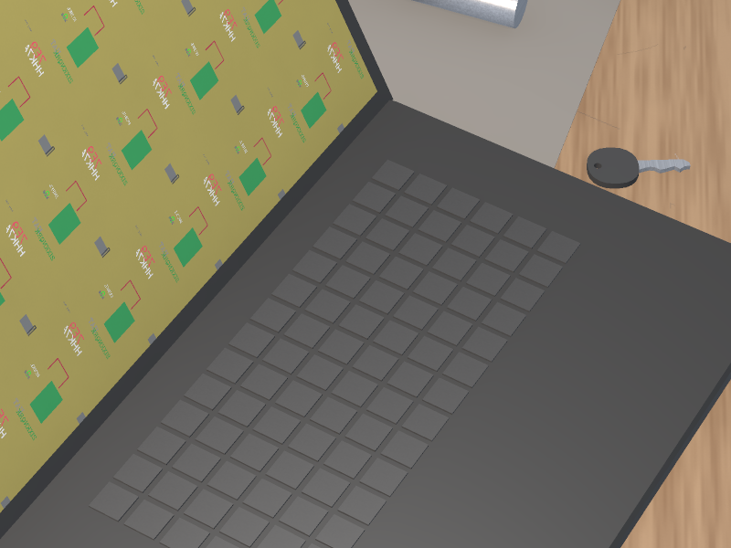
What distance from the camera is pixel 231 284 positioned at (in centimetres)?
115.6

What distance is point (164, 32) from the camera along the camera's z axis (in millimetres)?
1120

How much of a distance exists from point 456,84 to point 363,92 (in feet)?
0.223

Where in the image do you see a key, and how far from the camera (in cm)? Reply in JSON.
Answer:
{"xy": [625, 167], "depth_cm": 123.3}

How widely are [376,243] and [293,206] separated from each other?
0.157 feet

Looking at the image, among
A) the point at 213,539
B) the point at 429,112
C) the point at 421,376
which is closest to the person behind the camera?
the point at 213,539

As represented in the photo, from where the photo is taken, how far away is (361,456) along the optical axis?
108.3 cm

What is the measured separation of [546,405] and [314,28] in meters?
0.234

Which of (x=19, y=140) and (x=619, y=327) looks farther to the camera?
(x=619, y=327)

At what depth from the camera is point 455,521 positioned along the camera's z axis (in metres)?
1.061

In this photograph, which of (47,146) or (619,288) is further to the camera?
(619,288)

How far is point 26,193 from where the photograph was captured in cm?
105.4

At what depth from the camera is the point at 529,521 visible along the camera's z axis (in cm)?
106.2

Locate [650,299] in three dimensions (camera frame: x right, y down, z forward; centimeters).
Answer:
(13.8, 1.2, 115.7)

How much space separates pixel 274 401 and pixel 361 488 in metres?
0.064

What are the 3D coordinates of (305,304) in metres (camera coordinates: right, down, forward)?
(-0.029, 0.015, 1.148)

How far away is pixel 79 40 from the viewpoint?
3.537 feet

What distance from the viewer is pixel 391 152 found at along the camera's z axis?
1.223 metres
